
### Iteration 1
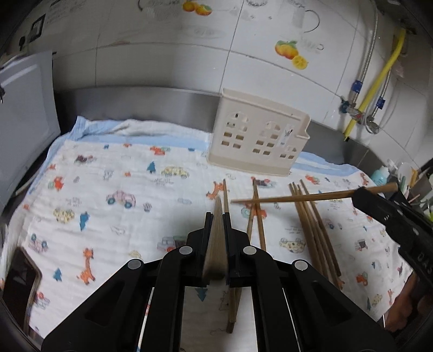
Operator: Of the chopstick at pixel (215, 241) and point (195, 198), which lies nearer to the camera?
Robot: The chopstick at pixel (215, 241)
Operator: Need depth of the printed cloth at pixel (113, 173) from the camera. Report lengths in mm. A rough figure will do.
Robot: 258mm
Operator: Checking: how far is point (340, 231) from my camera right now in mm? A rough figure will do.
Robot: 272mm
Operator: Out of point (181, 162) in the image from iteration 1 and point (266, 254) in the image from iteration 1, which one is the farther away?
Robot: Point (181, 162) in the image from iteration 1

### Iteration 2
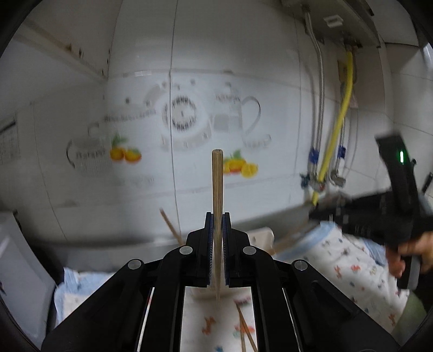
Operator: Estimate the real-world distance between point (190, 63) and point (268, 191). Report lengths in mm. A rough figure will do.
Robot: 362mm
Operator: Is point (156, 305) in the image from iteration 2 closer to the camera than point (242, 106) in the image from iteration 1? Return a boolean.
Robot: True
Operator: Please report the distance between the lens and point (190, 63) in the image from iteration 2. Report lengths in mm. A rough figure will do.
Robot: 269mm
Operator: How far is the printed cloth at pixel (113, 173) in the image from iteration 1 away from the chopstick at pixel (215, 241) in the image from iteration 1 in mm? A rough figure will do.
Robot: 257mm
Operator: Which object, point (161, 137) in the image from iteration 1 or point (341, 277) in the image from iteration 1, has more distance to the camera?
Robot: Point (161, 137) in the image from iteration 1
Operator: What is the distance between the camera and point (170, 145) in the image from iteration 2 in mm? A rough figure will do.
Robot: 311mm
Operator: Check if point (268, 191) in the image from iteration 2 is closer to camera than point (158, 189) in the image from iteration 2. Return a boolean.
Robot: False
